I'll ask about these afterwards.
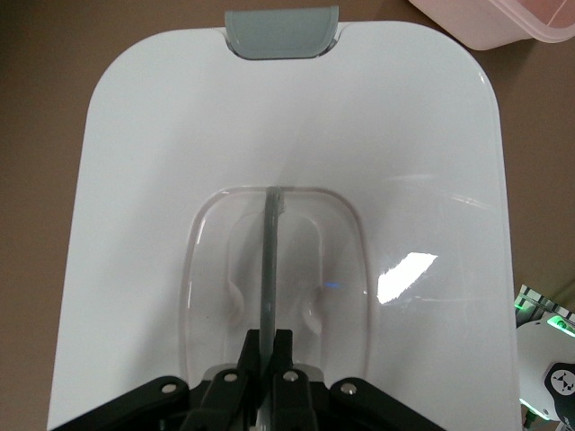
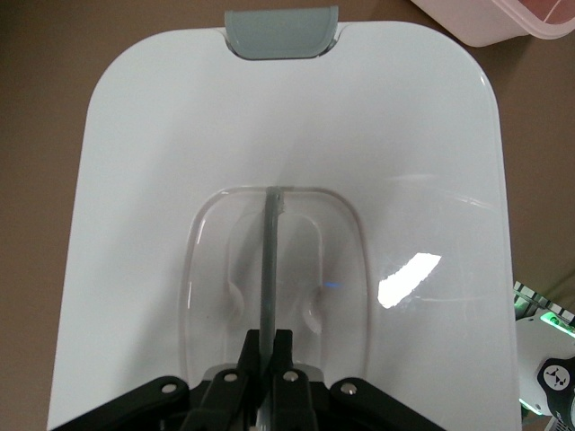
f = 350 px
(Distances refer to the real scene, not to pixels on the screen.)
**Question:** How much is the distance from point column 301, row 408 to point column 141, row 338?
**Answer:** About 11.1 cm

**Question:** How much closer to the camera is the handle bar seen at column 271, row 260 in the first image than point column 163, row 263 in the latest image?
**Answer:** 2.6 cm

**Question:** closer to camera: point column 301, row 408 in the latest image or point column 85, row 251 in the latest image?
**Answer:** Point column 301, row 408 in the latest image

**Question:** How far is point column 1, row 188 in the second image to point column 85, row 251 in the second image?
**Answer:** About 36.6 cm

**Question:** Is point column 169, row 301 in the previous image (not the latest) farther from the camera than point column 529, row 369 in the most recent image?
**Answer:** No

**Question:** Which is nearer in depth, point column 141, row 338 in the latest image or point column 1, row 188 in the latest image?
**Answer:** Point column 141, row 338 in the latest image

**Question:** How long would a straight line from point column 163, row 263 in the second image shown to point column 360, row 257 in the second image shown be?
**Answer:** About 10.2 cm

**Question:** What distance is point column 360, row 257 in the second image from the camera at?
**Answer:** About 17.9 cm

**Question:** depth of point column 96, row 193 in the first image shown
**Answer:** About 18.4 cm

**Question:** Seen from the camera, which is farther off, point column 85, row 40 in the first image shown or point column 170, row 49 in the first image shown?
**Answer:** Point column 85, row 40 in the first image shown

